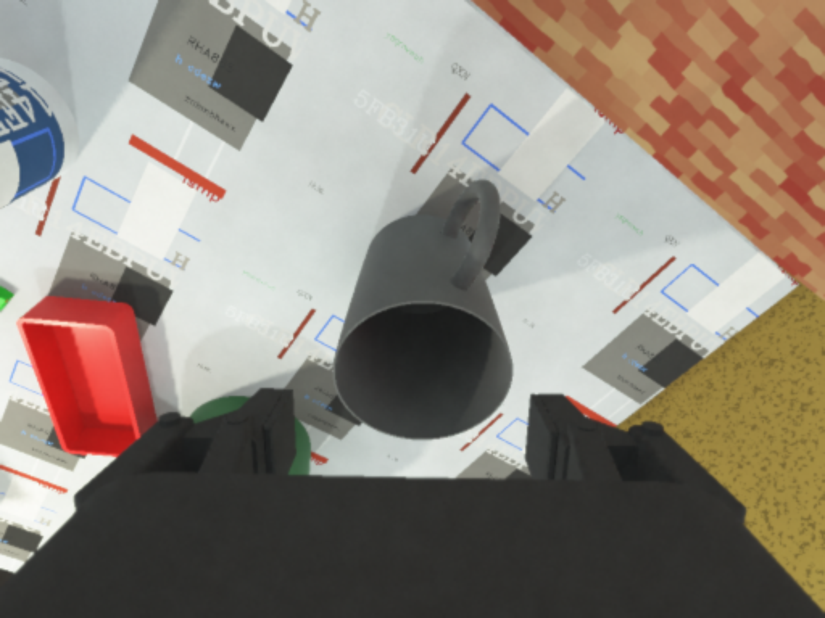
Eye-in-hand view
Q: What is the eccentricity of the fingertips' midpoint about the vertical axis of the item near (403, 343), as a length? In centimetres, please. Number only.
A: 6.1
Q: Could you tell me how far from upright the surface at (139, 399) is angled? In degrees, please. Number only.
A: 1
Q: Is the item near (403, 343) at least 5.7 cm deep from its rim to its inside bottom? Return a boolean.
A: true
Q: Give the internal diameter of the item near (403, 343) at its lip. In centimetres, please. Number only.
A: 8.6
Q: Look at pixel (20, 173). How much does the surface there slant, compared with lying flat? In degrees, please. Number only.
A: 90
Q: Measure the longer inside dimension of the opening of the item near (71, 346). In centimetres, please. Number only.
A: 12.4
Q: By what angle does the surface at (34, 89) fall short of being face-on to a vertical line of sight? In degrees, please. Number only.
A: 90
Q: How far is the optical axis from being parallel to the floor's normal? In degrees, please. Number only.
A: 33
